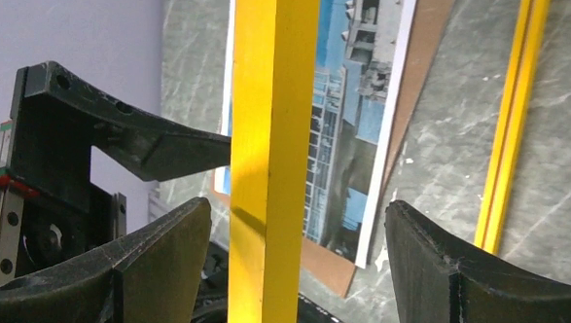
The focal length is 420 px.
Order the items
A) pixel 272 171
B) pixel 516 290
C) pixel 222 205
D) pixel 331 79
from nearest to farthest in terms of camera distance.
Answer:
pixel 516 290, pixel 272 171, pixel 331 79, pixel 222 205

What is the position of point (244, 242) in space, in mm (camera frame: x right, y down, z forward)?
(-14, 29, 153)

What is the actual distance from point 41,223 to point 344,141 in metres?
0.376

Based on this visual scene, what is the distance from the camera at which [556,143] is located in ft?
1.199

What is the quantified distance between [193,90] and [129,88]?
0.130 m

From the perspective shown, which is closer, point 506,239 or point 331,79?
point 506,239

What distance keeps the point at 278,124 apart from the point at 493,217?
35.6 cm

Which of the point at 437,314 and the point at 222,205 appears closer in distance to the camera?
the point at 437,314

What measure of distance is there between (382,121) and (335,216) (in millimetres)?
149

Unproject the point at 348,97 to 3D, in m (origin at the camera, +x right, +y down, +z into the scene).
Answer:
(0.077, -0.077, 0.508)

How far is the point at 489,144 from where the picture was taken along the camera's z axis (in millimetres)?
407

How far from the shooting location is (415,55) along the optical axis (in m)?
0.439

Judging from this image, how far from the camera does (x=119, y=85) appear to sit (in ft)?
2.493

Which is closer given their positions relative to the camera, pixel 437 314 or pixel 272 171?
pixel 437 314

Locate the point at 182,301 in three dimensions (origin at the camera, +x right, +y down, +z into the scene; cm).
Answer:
(-2.9, 3.9, 12.0)

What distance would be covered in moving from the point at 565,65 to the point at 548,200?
12.5cm

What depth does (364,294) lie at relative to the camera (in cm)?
55.2

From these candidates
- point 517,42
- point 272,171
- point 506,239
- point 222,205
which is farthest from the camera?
point 222,205

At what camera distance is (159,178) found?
0.273 meters

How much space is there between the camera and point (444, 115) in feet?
1.428

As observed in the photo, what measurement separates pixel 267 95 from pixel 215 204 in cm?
63.1

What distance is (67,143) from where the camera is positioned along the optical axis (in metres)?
0.217

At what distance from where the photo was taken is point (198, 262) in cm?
13.6
